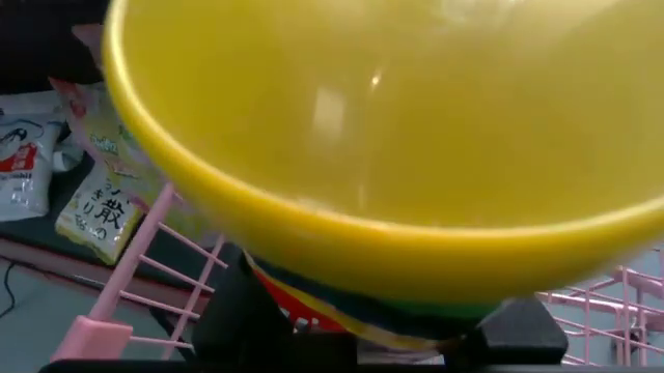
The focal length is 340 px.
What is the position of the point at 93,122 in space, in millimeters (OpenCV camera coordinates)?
(-223, -62, 324)

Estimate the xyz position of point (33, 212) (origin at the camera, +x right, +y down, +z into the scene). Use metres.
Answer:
(-0.441, 0.037, 0.512)

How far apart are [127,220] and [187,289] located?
134 millimetres

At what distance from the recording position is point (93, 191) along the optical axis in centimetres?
48.0

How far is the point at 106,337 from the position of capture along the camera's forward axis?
17.5 cm

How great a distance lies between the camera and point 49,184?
1.748ft

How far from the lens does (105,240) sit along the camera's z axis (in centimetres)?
45.2

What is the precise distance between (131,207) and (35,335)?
96.2cm

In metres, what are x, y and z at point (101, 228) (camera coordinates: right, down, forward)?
(-0.305, 0.055, 0.458)

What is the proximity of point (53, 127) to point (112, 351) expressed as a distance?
0.51 meters

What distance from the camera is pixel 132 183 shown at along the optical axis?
361mm

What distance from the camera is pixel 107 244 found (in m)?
0.45

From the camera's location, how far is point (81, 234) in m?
0.46

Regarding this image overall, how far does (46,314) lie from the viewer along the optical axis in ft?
3.51

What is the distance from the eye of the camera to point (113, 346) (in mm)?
179
